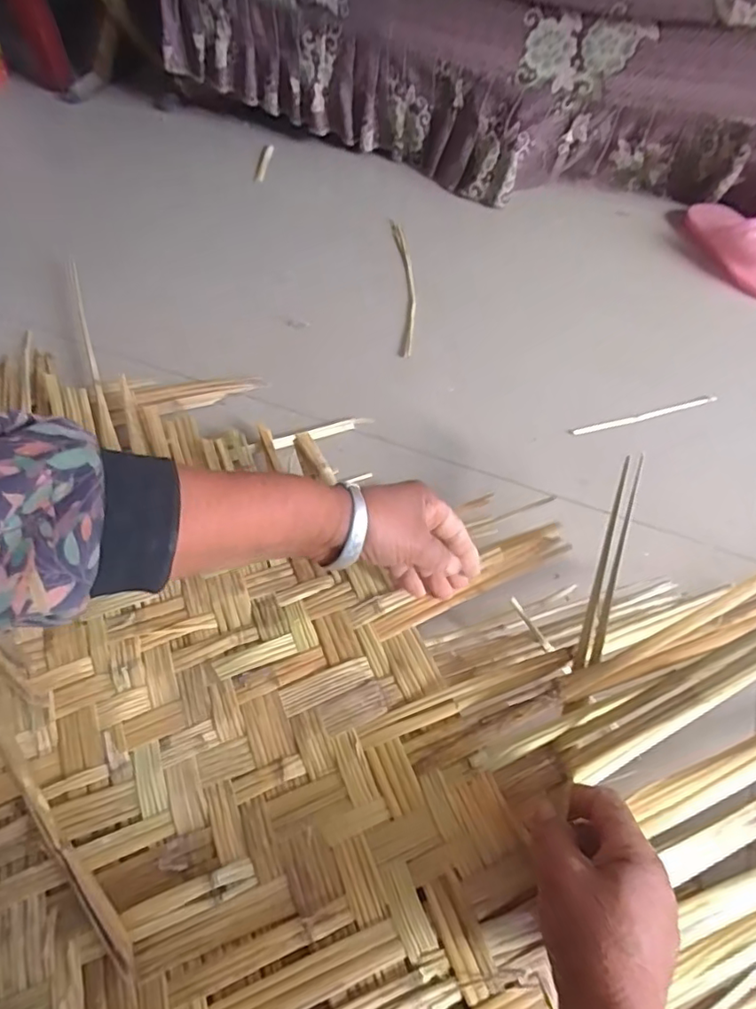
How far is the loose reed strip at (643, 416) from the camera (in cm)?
64.2
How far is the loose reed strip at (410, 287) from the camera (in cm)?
80.2
